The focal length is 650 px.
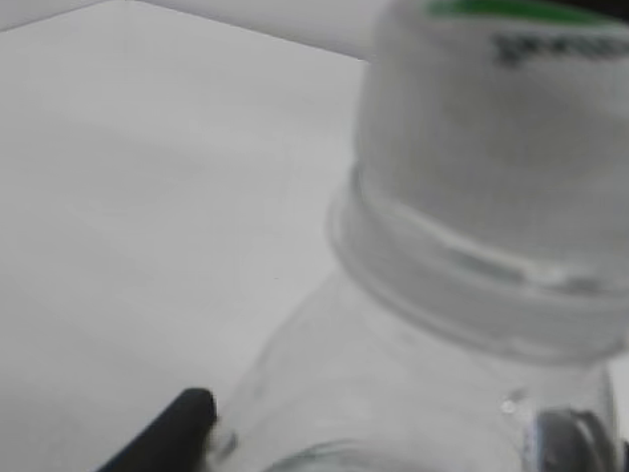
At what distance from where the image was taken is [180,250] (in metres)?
0.338

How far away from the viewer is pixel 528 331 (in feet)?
1.087

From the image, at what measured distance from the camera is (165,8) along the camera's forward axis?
0.716 meters

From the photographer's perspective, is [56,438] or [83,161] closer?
[56,438]

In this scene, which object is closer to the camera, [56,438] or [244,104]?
[56,438]

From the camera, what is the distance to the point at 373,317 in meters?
0.317

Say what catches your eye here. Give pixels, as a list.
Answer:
- cap [544, 148]

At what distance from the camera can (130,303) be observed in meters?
0.298

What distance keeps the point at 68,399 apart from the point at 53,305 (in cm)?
5.7

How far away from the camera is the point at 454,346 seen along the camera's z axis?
0.310 metres

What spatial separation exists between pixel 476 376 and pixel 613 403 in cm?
6.4

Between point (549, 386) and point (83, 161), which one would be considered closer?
point (549, 386)

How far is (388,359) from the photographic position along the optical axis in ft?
0.958

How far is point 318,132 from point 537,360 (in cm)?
25.5

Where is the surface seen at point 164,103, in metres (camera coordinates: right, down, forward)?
(-0.111, -0.099, 0.498)

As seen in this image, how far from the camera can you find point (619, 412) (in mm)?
286

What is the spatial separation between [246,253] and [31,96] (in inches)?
9.00

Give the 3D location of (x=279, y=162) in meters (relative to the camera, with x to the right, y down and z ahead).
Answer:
(-0.023, -0.049, 0.444)
